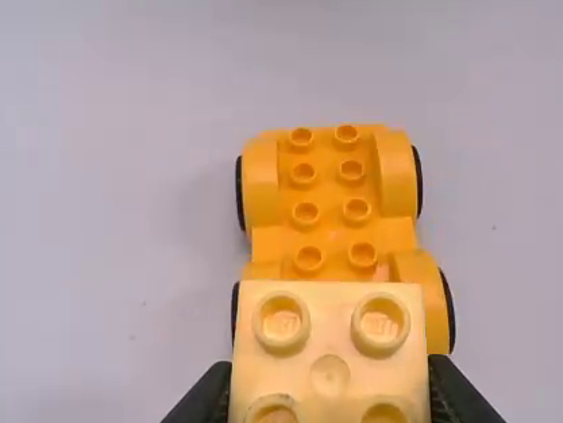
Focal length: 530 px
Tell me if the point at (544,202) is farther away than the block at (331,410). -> yes
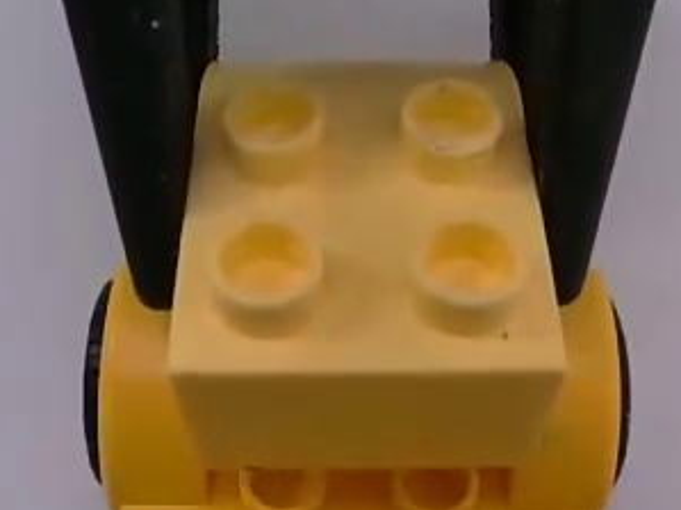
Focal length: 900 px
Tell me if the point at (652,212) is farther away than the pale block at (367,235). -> yes
